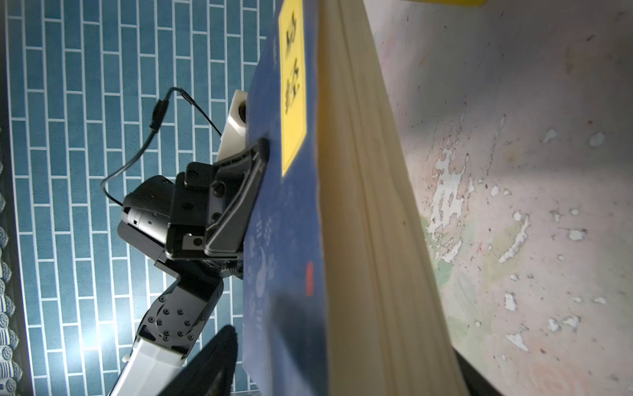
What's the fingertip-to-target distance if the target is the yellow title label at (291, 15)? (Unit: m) 0.130 m
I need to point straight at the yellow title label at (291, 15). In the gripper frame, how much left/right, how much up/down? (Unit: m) 0.012 m left, then 0.114 m up
